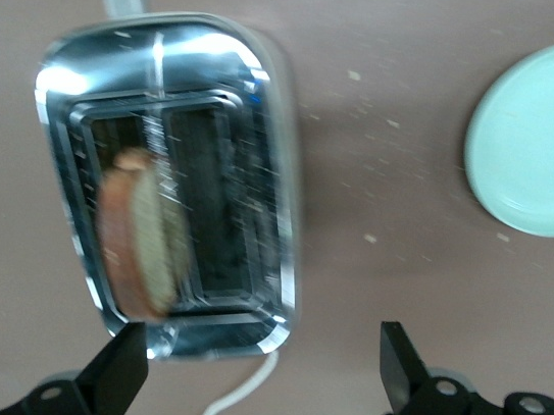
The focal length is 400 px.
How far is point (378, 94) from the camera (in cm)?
40.7
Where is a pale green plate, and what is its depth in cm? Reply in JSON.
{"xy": [539, 141], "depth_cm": 40.8}
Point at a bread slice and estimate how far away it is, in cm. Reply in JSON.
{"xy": [142, 245], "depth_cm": 23.2}
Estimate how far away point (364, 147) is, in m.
0.42
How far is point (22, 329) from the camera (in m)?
0.53
